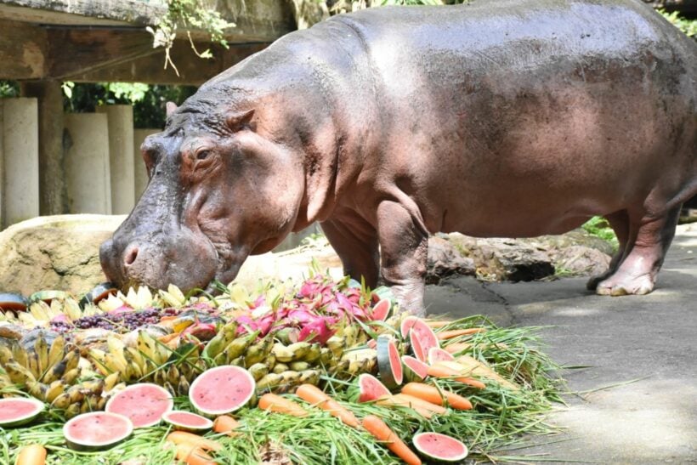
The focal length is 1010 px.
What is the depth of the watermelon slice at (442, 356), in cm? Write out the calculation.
Endpoints: (427, 360), (453, 356)
True size ≈ 9.2 cm
Apparent size = √((453 − 427)² + (360 − 356)²) = 26 px
Depth = focal length × true size ÷ apparent size = 1010 × 9.2 ÷ 26 = 357.4 cm
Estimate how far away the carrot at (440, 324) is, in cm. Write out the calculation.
Endpoints: (425, 322), (452, 322)
True size ≈ 10.6 cm
Apparent size = 452 − 425 = 27 px
Depth = focal length × true size ÷ apparent size = 1010 × 10.6 ÷ 27 = 396.5 cm
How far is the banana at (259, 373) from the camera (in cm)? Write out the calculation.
Endpoints: (252, 375), (266, 364)
True size ≈ 5.4 cm
Apparent size = √((266 − 252)² + (375 − 364)²) = 18 px
Depth = focal length × true size ÷ apparent size = 1010 × 5.4 ÷ 18 = 303.0 cm
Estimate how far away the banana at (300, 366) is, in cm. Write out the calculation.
Endpoints: (289, 366), (309, 366)
True size ≈ 6.1 cm
Apparent size = 309 − 289 = 20 px
Depth = focal length × true size ÷ apparent size = 1010 × 6.1 ÷ 20 = 308.1 cm
